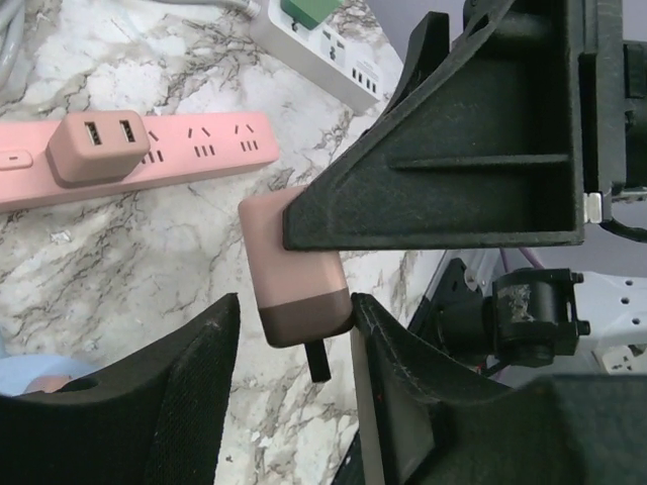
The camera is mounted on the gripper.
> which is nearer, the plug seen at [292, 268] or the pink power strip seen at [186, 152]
The plug
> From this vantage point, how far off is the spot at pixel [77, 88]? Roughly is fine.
293 mm
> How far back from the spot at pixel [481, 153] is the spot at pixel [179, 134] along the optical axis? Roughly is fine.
175 mm
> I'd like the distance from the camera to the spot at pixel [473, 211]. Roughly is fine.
128 mm
